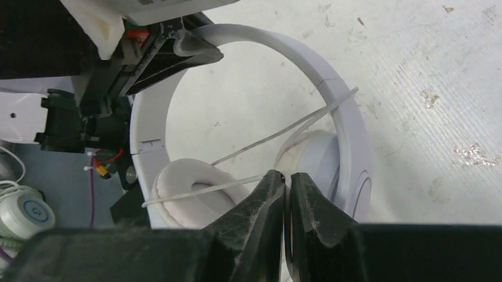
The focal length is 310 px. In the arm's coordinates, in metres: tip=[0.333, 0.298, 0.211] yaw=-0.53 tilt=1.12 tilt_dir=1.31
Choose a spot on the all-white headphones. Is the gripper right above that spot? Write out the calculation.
All-white headphones: pixel (327, 155)
Where the gripper would land: (380, 186)
Gap right in the picture ≈ 0.009 m, after correcting for the viewing angle (in raw pixels, the point is left of the landing spot)
Gap up in the picture ≈ 0.014 m
Picture right, in the arm's axes = (cos(yaw), sin(yaw)) = (cos(-0.53), sin(-0.53)) = (0.863, -0.506)
Picture up, in the arm's axes = (-sin(yaw), cos(yaw)) = (0.506, 0.863)
Move = gap right * picture right + gap up * picture up = 0.009 * (0.863, -0.506) + 0.014 * (0.506, 0.863) = (0.015, 0.008) m
Target = tip + move = (0.333, 0.298) + (0.015, 0.008) = (0.348, 0.306) m
Length of the move = sqrt(0.015^2 + 0.008^2) = 0.017 m
Lined up (within 0.02 m)? 0.017 < 0.02, so yes
